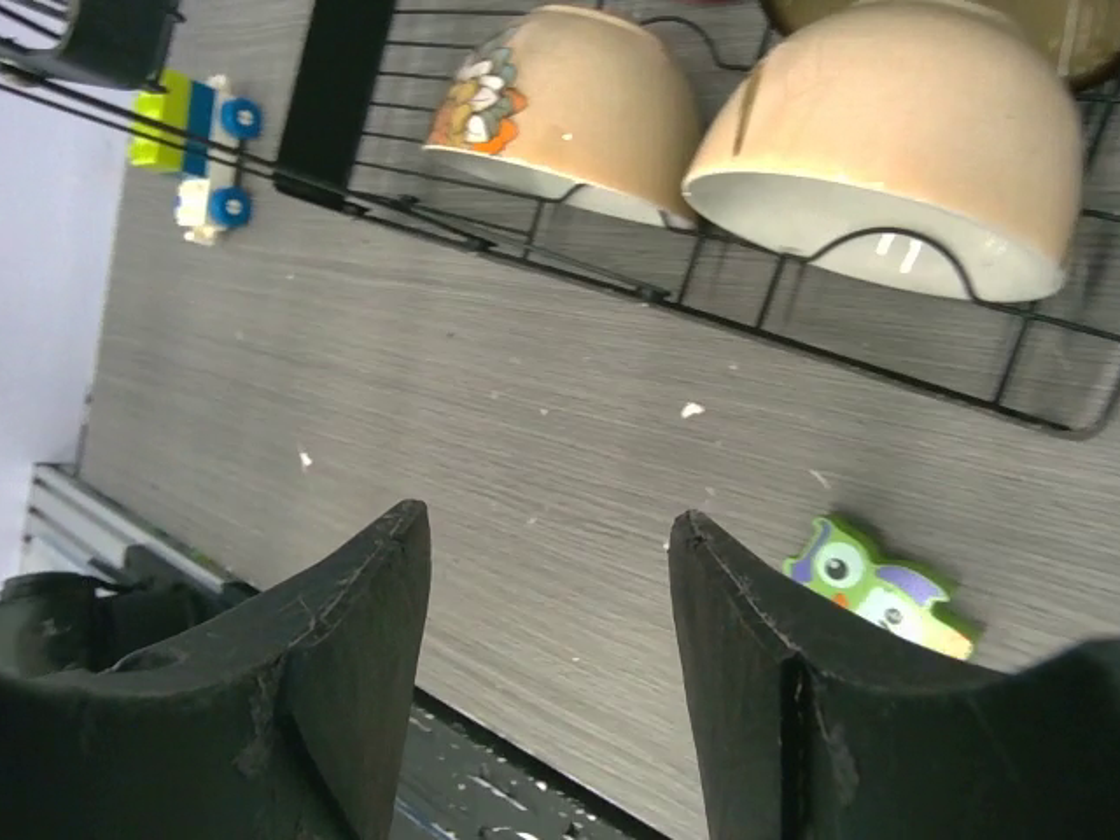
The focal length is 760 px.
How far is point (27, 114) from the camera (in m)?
0.668
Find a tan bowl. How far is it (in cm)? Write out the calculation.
Location: (898, 123)
Edges: (734, 95), (1080, 175)
Size in the image = sqrt((1080 - 734)**2 + (175 - 95)**2) = 355 px
Actual size ~ 9.2 cm
Depth = focal length * actual size / size in the image = 760 * 9.2 / 355 = 19.7 cm
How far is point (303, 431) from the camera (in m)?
0.504
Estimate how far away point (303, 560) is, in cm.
50.1
